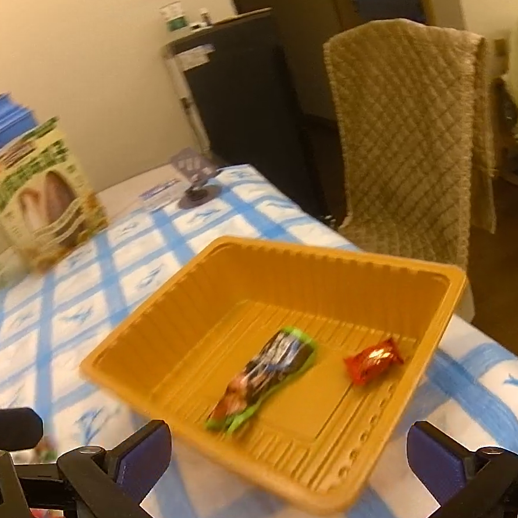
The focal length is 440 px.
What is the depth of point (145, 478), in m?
0.10
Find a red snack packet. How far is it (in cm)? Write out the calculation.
Location: (372, 360)
Edges: (348, 374), (397, 349)
Size in the image = √((397 - 348)² + (374 - 349)²) = 55 px
Physical size ≈ 4.3 cm
Distance from the camera = focal length · physical size / size in the image = 440 · 4.3 / 55 = 34.4 cm
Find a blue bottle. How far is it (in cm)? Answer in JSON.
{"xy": [7, 118], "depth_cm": 66.5}
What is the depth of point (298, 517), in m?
0.28
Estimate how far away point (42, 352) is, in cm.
52.4
